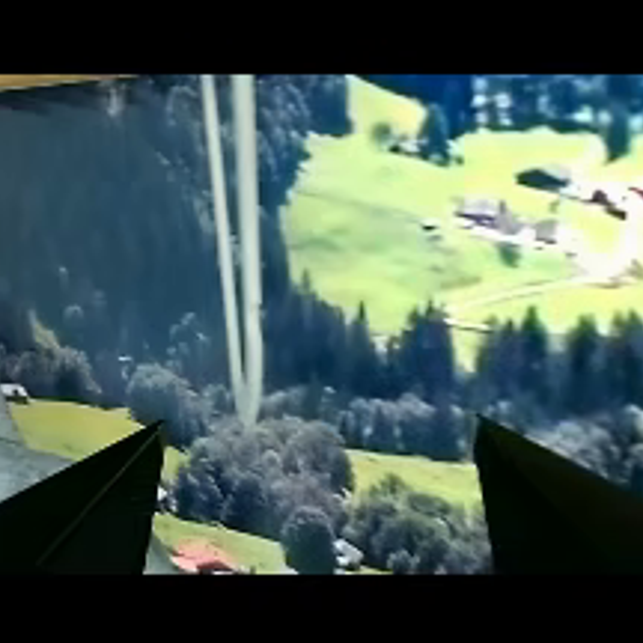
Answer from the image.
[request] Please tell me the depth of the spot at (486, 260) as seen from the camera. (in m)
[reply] 0.268 m
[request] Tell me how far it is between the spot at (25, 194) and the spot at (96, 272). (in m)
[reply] 0.058 m
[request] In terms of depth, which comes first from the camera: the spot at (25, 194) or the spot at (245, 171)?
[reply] the spot at (245, 171)
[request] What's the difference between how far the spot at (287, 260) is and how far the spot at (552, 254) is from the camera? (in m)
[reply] 0.043 m
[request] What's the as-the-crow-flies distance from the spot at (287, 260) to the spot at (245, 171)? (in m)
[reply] 0.042 m
